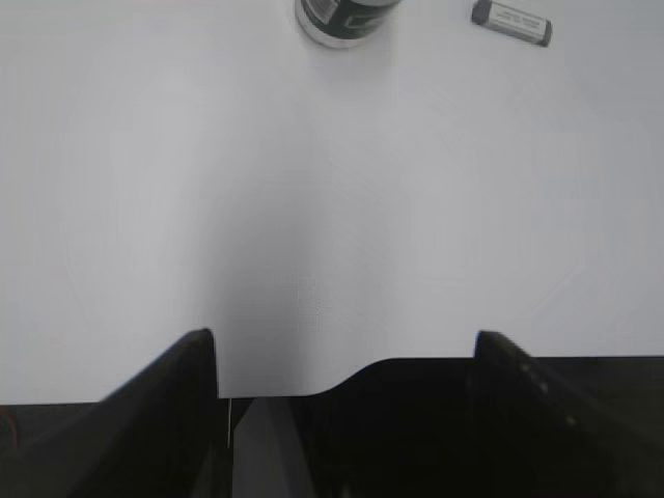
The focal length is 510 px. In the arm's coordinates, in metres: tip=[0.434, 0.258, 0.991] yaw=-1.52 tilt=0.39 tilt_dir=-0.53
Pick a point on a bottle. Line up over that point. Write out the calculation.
Bottle: at (337, 23)
Spot straight below the gripper: (264, 269)
Offset right in the image ≈ 0.039 m
Offset up in the image ≈ 0.147 m
Image right, in the arm's axes = (cos(yaw), sin(yaw)) = (cos(-1.52), sin(-1.52)) = (0.051, -0.999)
Image up, in the arm's axes = (-sin(yaw), cos(yaw)) = (0.999, 0.051)
Move = offset right * image right + offset up * image up = 0.039 * (0.051, -0.999) + 0.147 * (0.999, 0.051) = (0.149, -0.031) m
Goal = tip + move = (0.434, 0.258) + (0.149, -0.031) = (0.583, 0.227) m
Distance to move = sqrt(0.149^2 + (-0.031)^2) = 0.152 m
Lined up before moving (within 0.02 m)? 0.152 >= 0.02, so no
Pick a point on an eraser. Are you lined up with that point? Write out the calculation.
Eraser: at (501, 18)
Spot straight below the gripper: (264, 269)
Offset right in the image ≈ 0.162 m
Offset up in the image ≈ 0.172 m
Image right, in the arm's axes = (cos(yaw), sin(yaw)) = (cos(-1.52), sin(-1.52)) = (0.051, -0.999)
Image up, in the arm's axes = (-sin(yaw), cos(yaw)) = (0.999, 0.051)
Move = offset right * image right + offset up * image up = 0.162 * (0.051, -0.999) + 0.172 * (0.999, 0.051) = (0.180, -0.153) m
Goal = tip + move = (0.434, 0.258) + (0.180, -0.153) = (0.614, 0.105) m
Distance to move = sqrt(0.180^2 + (-0.153)^2) = 0.236 m
Lined up (within 0.02 m)? 0.236 >= 0.02, so no
